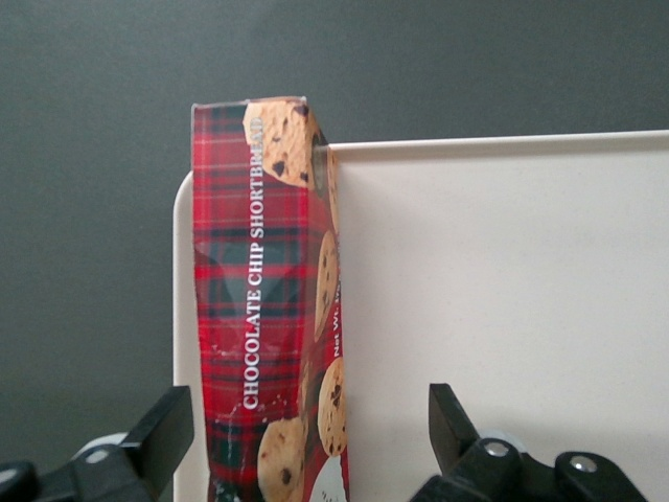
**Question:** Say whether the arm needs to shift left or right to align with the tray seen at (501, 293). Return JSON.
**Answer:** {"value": "right"}

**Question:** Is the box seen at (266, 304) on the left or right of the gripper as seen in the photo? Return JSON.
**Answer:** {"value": "left"}

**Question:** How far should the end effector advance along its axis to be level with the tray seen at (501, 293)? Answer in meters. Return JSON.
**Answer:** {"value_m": 0.047}

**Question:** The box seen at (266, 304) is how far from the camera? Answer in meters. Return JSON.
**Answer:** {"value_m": 0.127}

